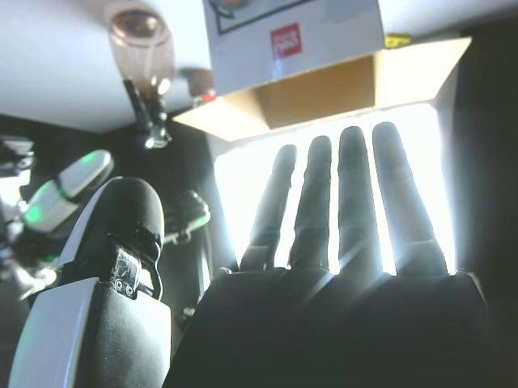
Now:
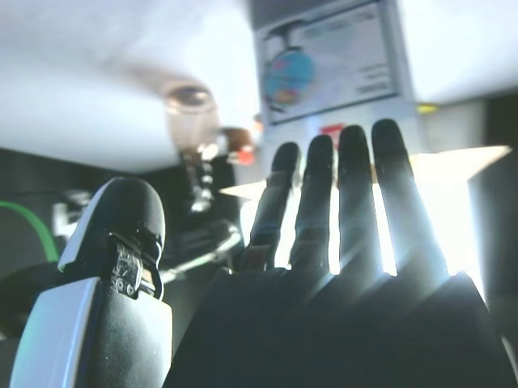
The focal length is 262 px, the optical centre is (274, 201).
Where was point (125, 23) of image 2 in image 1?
out of view
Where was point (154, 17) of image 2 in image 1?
out of view
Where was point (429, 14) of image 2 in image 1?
out of view
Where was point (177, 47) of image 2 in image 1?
out of view
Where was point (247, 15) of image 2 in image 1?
out of view
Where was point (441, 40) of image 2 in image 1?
out of view
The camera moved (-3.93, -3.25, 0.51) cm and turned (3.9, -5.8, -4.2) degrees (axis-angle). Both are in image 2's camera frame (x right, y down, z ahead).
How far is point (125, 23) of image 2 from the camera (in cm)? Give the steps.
Same point in image 1: out of view, so can't triangulate
Depth by eye: about 26.2 cm
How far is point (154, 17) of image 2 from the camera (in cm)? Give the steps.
Same point in image 1: out of view, so can't triangulate
Depth by eye: about 25.4 cm
